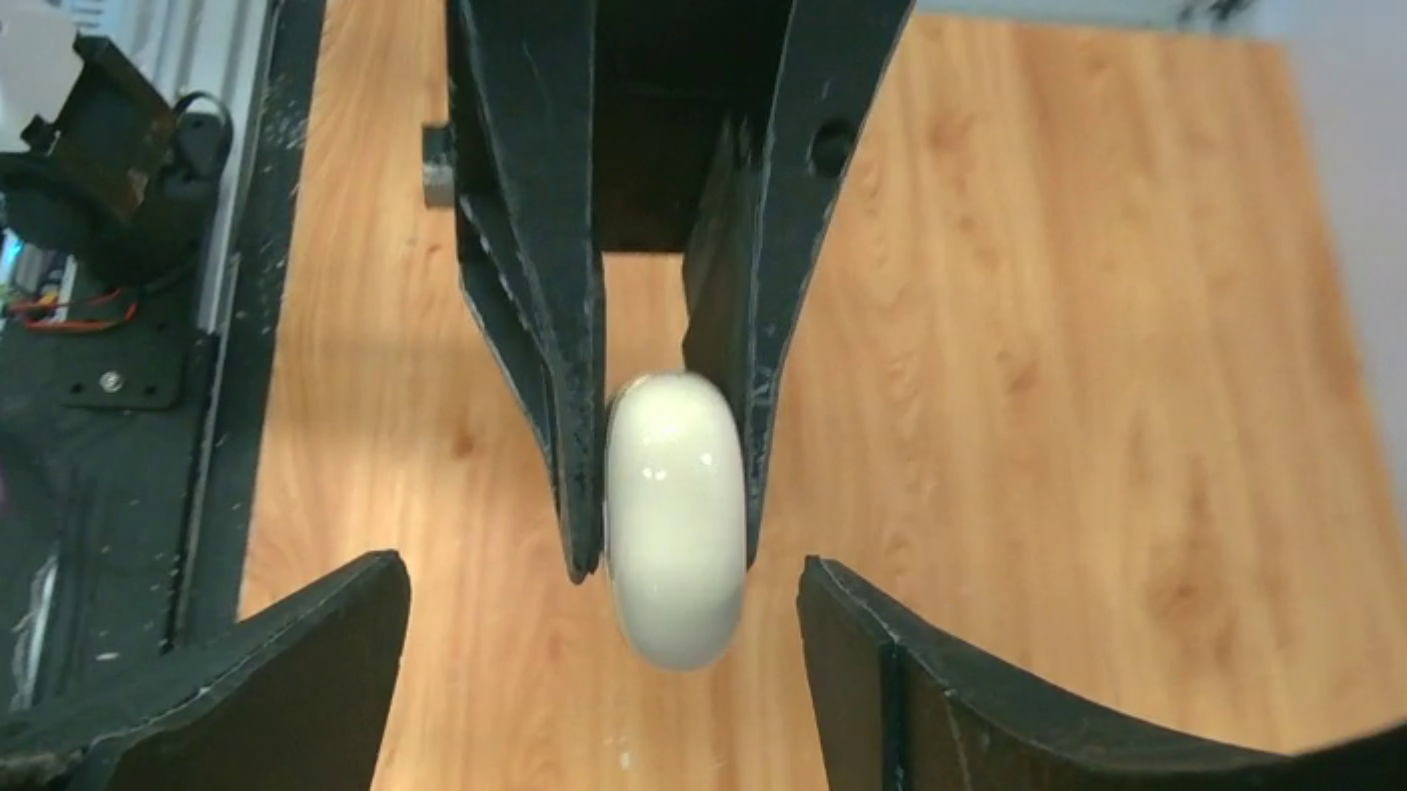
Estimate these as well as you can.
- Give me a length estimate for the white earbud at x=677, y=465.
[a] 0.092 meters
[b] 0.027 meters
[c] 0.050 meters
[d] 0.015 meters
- c
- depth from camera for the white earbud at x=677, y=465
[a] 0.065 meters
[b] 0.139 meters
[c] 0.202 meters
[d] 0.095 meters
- b
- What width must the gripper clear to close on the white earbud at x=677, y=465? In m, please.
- 0.023 meters
